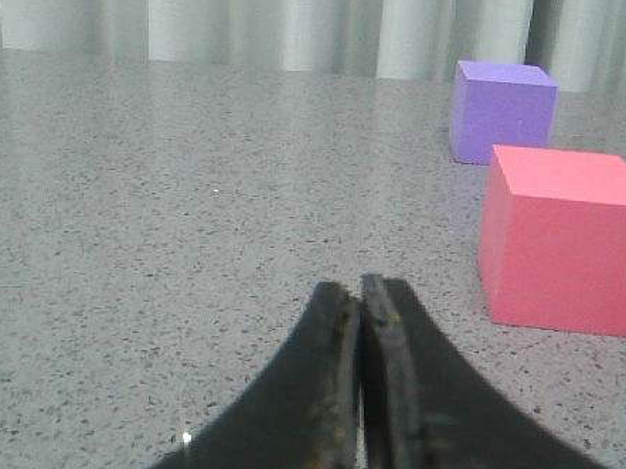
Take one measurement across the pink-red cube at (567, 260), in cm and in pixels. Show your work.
Real size ≈ 8.2 cm
Edge pixels: (559, 330), (580, 152)
Apparent size = √((580 - 559)² + (330 - 152)²) = 179 px
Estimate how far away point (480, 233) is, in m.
0.341
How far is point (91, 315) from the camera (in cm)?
28.0
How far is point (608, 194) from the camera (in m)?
0.280
